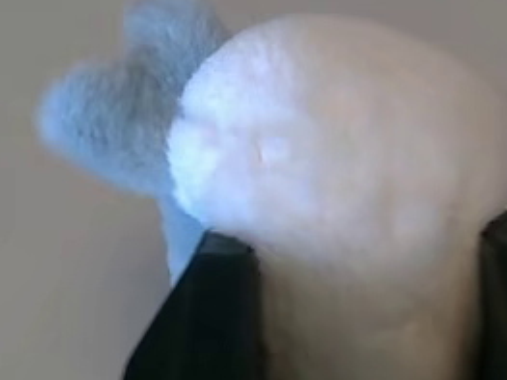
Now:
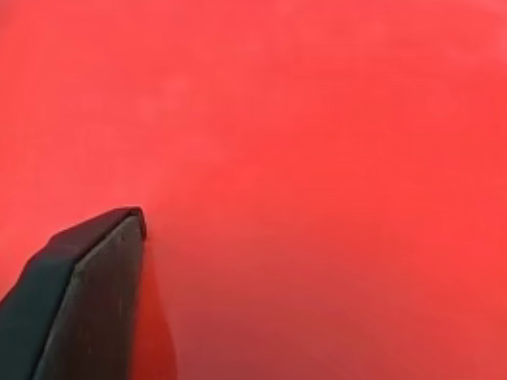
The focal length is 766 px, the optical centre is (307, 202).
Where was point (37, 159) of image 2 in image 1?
out of view
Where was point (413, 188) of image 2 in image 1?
out of view
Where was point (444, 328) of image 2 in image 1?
out of view
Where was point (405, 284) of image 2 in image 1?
out of view
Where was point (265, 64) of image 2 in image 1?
out of view
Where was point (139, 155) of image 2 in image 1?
out of view
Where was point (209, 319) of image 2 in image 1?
out of view
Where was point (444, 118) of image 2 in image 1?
out of view
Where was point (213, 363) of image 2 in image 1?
out of view
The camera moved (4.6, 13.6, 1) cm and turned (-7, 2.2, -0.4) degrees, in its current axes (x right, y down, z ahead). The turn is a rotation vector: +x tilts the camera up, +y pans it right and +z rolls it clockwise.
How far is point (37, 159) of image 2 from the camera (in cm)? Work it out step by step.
Same point in image 1: out of view, so can't triangulate
Depth ≈ 14.2 cm
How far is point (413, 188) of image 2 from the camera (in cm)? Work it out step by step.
Same point in image 1: out of view, so can't triangulate
Depth ≈ 13.9 cm
